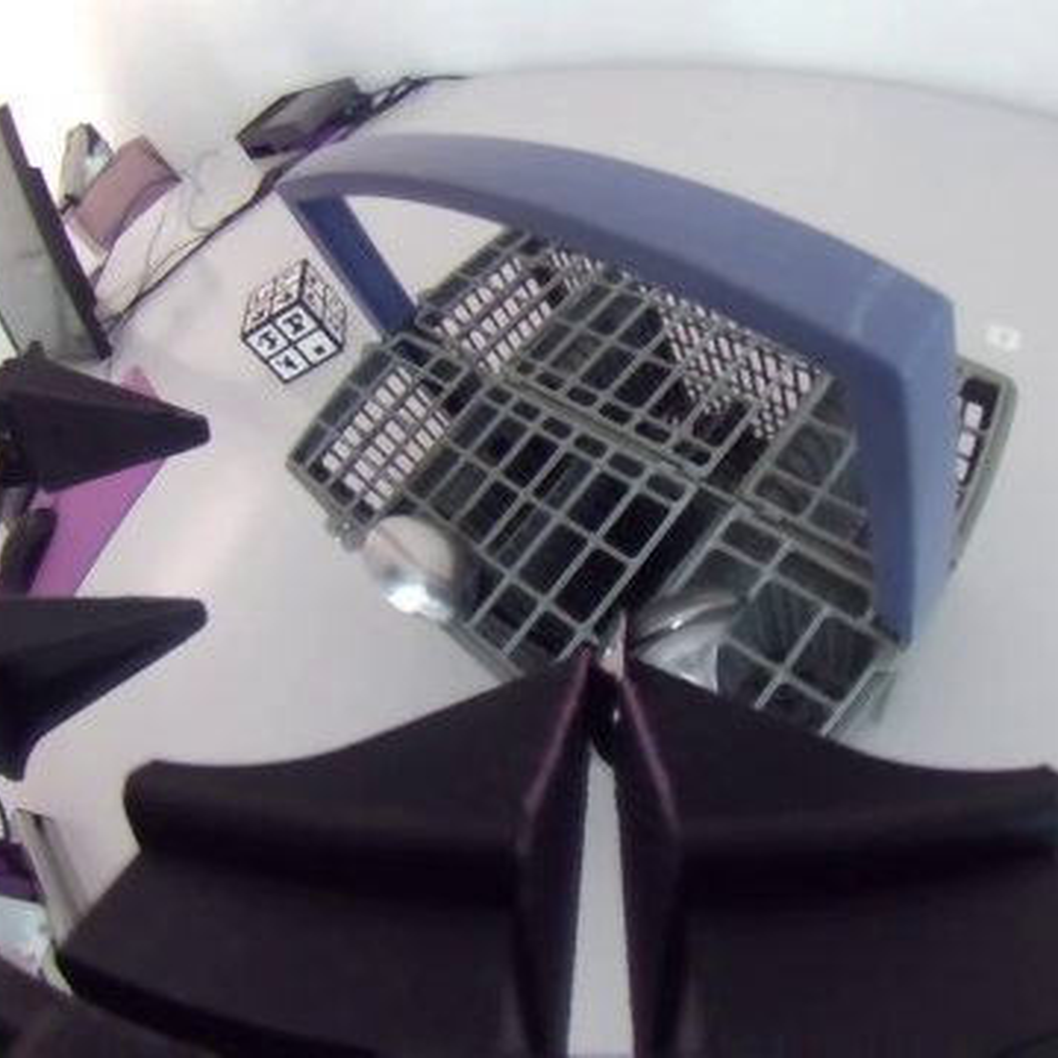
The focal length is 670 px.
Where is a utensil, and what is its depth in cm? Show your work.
Position in the image: (418, 562)
Opposite edges: (402, 612), (431, 525)
Span in the image = √((431 − 402)² + (612 − 525)²) = 92 px
Actual span ≈ 2.4 cm
Distance = focal length × actual span ÷ span in the image = 670 × 2.4 ÷ 92 = 17.5 cm
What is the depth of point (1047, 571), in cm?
24.3
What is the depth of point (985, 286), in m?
0.325
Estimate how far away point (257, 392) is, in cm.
49.7
